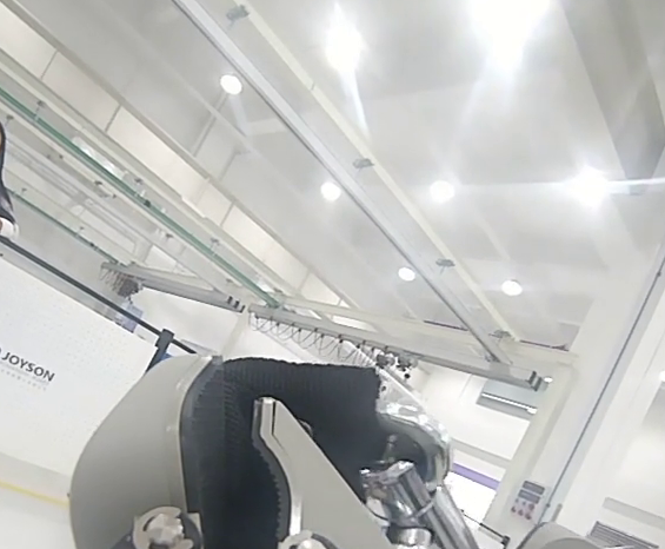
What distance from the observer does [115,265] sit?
832.3 cm

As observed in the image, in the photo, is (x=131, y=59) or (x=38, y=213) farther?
(x=38, y=213)

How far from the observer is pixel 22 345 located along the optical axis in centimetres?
277.2

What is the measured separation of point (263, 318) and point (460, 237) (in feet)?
9.492

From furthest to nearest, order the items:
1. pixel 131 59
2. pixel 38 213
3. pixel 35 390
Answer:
pixel 38 213, pixel 131 59, pixel 35 390

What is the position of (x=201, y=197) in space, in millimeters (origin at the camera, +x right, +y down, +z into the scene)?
(-1835, -1084, 8210)

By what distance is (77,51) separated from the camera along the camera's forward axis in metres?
6.799

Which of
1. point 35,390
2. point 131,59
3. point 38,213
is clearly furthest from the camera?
point 38,213

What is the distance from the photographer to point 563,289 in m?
7.061

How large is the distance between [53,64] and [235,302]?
3.782 metres

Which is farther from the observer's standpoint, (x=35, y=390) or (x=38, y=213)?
(x=38, y=213)

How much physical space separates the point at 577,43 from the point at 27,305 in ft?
14.176

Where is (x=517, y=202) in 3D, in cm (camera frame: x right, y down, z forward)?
(180.9, -67.7, 619.2)

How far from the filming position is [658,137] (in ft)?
17.687

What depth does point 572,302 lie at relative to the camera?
718.5 centimetres

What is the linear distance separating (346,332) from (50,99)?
4896 mm

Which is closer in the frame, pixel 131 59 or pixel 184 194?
pixel 131 59

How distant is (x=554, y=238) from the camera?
643.6 centimetres

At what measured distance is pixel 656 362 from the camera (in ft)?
17.182

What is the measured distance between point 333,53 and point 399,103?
73.3 centimetres

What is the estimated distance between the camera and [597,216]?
6.017m

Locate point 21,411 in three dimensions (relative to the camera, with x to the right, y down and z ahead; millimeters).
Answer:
(-1686, 705, 2799)

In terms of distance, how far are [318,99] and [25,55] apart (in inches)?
164.74
